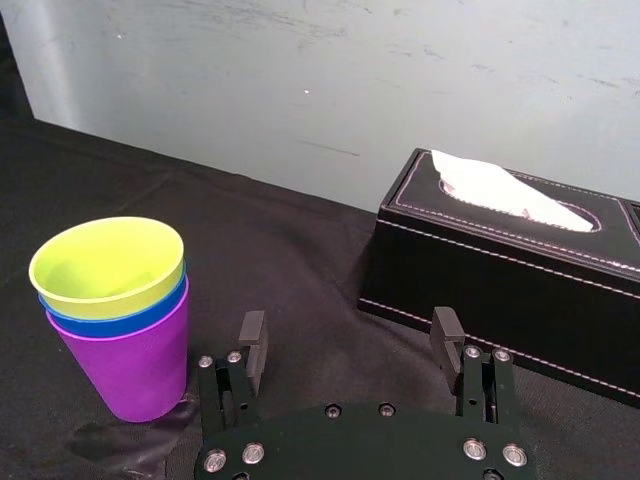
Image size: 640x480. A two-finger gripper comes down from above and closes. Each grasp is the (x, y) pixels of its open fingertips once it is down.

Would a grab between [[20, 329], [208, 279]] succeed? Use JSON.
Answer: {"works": true}

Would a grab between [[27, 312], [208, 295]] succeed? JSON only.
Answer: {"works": true}

